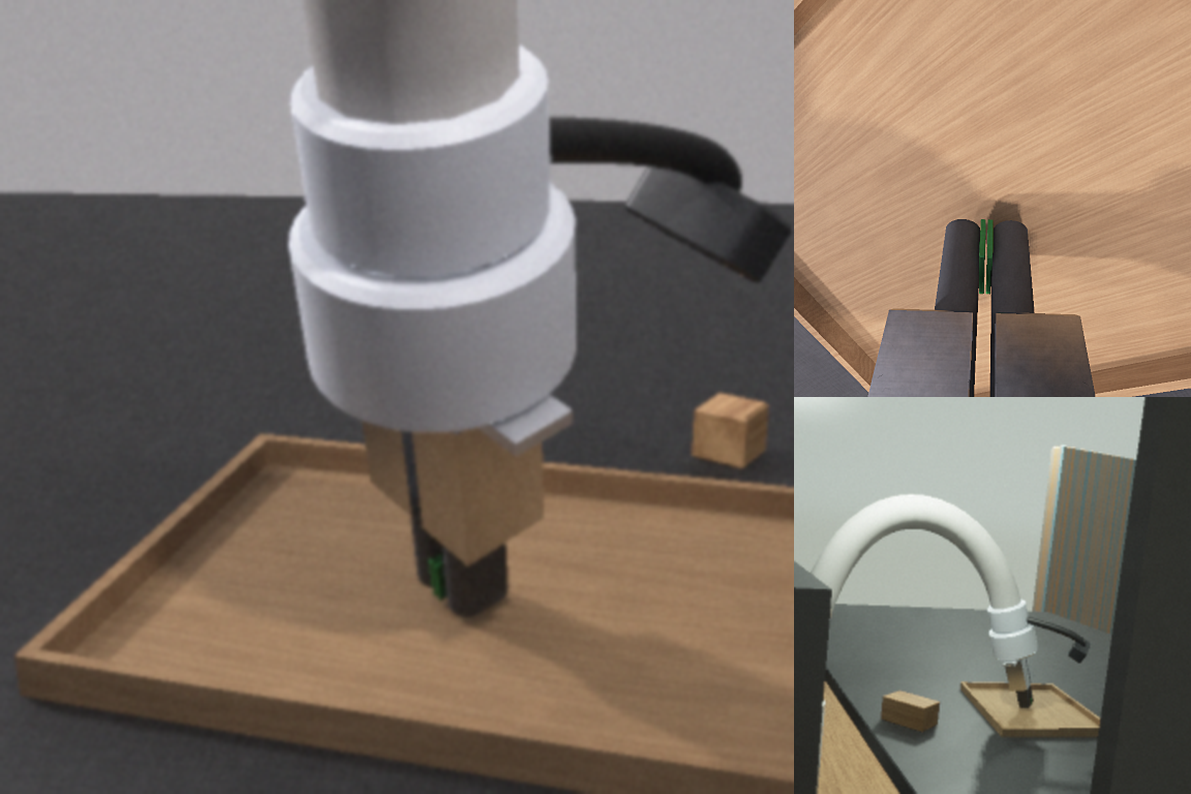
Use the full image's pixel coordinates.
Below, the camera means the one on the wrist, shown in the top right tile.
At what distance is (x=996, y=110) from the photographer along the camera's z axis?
0.122m

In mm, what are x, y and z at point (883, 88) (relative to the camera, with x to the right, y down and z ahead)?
(-40, -40, 127)

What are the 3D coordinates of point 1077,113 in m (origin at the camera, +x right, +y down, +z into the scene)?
(0.028, -0.028, 0.116)

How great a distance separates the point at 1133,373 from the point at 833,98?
172 millimetres

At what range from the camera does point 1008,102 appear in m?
0.120

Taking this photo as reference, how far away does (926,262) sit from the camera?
0.162m

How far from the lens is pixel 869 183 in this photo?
0.487 feet

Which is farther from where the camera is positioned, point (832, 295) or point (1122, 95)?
point (832, 295)

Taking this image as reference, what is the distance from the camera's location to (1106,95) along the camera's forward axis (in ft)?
0.367

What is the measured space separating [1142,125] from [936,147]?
0.072 metres

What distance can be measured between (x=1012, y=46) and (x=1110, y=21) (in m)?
0.029

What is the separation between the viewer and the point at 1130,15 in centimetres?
10.1

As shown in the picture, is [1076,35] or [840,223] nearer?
[1076,35]

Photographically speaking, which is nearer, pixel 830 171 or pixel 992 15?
pixel 992 15

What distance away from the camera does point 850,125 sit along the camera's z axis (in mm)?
137

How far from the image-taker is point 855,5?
0.379 ft
